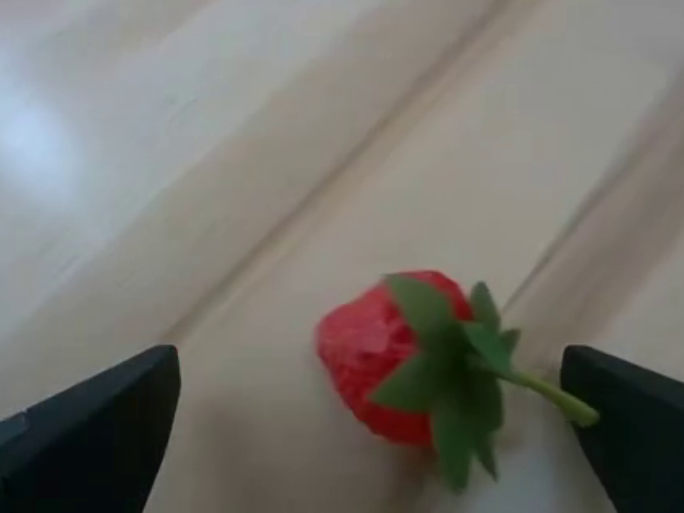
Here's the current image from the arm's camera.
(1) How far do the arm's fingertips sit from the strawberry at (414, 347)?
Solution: Around 19 millimeters, I'd say.
